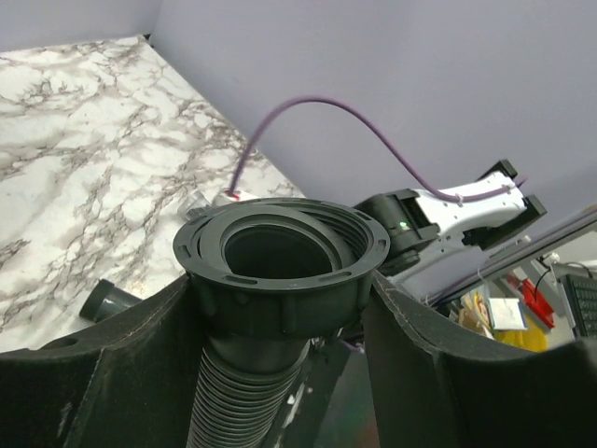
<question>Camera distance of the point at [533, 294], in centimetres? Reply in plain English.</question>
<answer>The point at [533, 294] has a depth from the camera of 143.0 cm.</answer>
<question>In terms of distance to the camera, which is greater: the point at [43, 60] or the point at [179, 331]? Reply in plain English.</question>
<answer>Given the point at [43, 60] and the point at [179, 331], the farther one from the lens is the point at [43, 60].</answer>
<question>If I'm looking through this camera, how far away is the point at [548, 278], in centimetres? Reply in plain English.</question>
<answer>The depth of the point at [548, 278] is 82.0 cm.</answer>
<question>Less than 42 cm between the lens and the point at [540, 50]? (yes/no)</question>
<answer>No</answer>
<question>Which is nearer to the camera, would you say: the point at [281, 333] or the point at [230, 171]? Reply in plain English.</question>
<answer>The nearer to the camera, of the point at [281, 333] and the point at [230, 171], is the point at [281, 333].</answer>
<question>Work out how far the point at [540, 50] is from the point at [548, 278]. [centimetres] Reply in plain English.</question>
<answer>The point at [548, 278] lies at a distance from the point at [540, 50] of about 48.2 cm.</answer>
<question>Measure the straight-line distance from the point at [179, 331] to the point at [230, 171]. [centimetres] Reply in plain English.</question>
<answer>Measured point to point, the point at [179, 331] and the point at [230, 171] are 76.7 cm apart.</answer>
